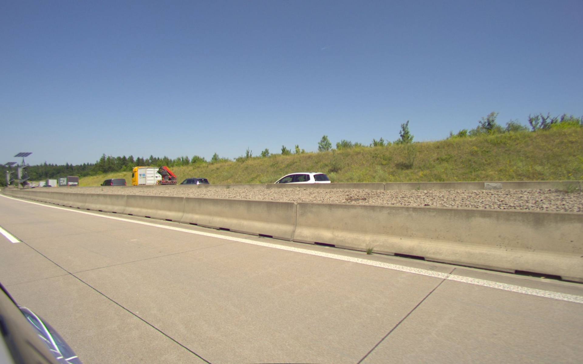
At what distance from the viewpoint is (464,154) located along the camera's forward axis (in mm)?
30413

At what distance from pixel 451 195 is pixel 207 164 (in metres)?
67.5

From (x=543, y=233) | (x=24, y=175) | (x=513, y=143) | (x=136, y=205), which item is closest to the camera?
(x=543, y=233)

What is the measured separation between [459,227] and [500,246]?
2.20 ft

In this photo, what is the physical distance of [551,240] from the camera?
479cm

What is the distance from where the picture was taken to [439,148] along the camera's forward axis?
3298 centimetres

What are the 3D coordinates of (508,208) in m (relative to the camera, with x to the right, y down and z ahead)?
(4.57, 0.56, 6.25)

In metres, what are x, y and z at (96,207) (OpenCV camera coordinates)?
(-11.62, 1.57, 18.44)

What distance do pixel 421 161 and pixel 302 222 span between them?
92.6ft

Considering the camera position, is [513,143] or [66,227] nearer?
[66,227]

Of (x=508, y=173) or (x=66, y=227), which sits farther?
(x=508, y=173)

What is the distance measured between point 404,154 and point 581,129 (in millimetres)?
14925

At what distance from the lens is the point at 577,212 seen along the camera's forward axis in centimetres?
555

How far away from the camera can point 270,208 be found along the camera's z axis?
28.6 feet

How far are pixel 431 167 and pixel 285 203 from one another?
2683cm

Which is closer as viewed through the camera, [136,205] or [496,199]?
[496,199]

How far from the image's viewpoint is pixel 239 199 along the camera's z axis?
1181 cm

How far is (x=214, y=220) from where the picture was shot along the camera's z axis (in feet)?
34.5

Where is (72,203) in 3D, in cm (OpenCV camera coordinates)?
(-1547, 162, 2186)

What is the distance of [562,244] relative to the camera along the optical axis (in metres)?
4.73

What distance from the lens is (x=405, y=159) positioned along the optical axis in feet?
112

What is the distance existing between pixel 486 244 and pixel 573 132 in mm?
30658

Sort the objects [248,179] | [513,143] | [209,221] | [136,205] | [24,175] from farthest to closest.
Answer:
[24,175]
[248,179]
[513,143]
[136,205]
[209,221]
